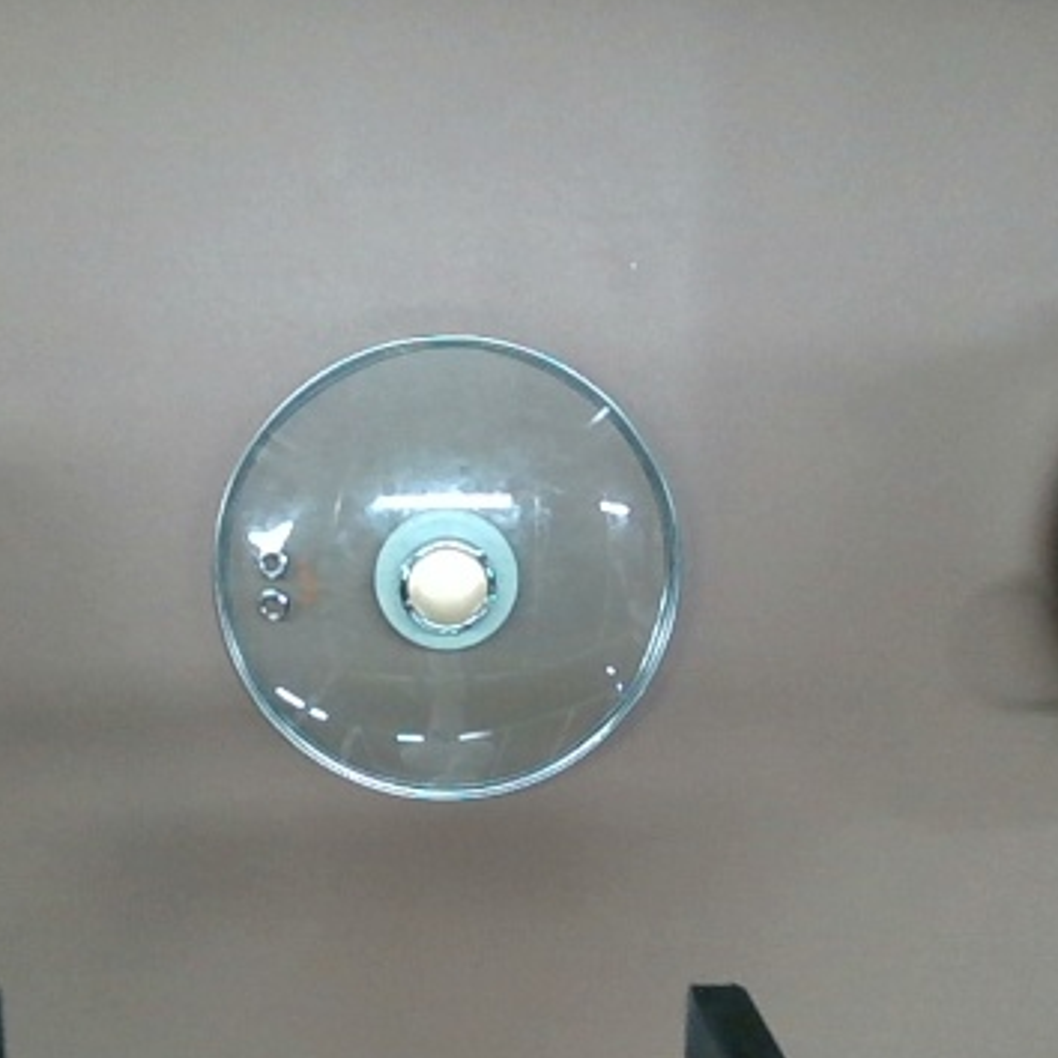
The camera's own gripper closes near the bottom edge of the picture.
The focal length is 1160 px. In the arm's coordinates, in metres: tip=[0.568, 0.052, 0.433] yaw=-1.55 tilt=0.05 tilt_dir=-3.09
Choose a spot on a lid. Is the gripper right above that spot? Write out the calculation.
Lid: pixel (446, 572)
Where the gripper would land: (399, 593)
Error right in the picture ≈ 0.022 m
Error up in the picture ≈ 0.012 m
Picture right, in the arm's axes = (cos(yaw), sin(yaw)) = (cos(-1.55), sin(-1.55)) = (0.021, -1.000)
Picture up, in the arm's axes = (-sin(yaw), cos(yaw)) = (1.000, 0.021)
Move = error right × picture right + error up × picture up = 0.022 × (0.021, -1.000) + 0.012 × (1.000, 0.021) = (0.012, -0.022) m
New position = tip + move = (0.568, 0.052) + (0.012, -0.022) = (0.580, 0.030) m
Distance to move = √(0.012² + (-0.022)²) = 0.025 m
Lined up (within 0.02 m)? 0.025 ≥ 0.02, so no
